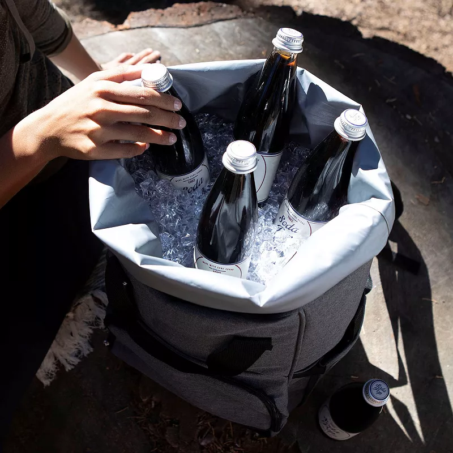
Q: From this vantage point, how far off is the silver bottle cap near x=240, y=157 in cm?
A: 47.4
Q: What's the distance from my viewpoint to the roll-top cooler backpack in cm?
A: 51.2
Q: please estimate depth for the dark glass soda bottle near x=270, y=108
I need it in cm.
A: 58.0
